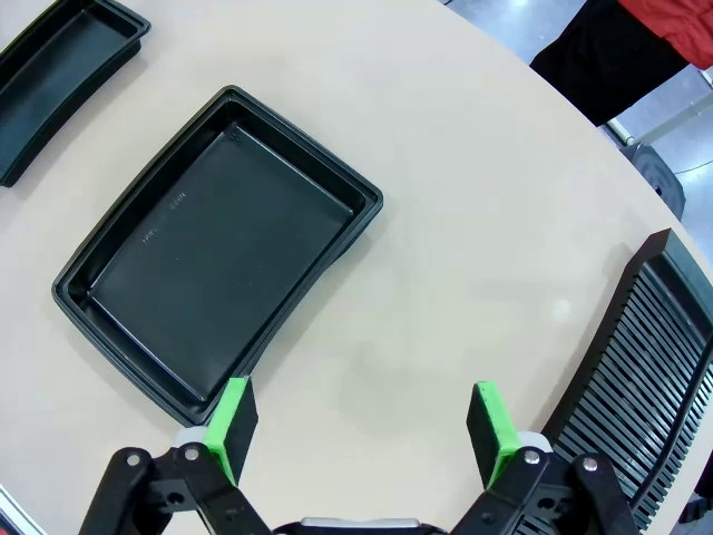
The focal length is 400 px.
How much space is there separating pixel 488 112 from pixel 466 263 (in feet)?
0.453

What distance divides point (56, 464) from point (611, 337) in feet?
1.453

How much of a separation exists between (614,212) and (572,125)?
9.2cm

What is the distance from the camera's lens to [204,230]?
0.259 m

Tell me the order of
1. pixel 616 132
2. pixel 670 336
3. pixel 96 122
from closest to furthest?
pixel 96 122 < pixel 670 336 < pixel 616 132

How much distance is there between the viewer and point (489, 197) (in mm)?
296

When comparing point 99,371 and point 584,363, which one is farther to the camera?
point 584,363

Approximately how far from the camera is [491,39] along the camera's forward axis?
1.071 feet

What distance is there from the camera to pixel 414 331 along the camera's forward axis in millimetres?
271

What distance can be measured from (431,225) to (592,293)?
0.509ft

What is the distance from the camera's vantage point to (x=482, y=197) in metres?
0.295

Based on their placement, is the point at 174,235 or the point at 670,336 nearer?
the point at 174,235

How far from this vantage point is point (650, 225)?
1.059ft

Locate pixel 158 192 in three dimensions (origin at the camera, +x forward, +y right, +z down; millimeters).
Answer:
(249, -135, -60)

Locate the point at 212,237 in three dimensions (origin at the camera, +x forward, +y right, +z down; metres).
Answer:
(0.260, -0.097, -0.028)

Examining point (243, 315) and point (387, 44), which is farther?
point (387, 44)

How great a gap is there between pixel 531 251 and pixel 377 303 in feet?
0.436

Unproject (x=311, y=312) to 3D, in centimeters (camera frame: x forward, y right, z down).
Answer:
(26.3, -2.9, 2.2)

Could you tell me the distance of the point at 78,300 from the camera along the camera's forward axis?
21.9 centimetres

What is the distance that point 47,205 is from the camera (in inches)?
9.57

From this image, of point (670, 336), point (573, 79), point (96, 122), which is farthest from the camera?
point (573, 79)

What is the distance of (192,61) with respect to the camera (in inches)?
10.92

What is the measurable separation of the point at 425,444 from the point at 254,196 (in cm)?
20.9
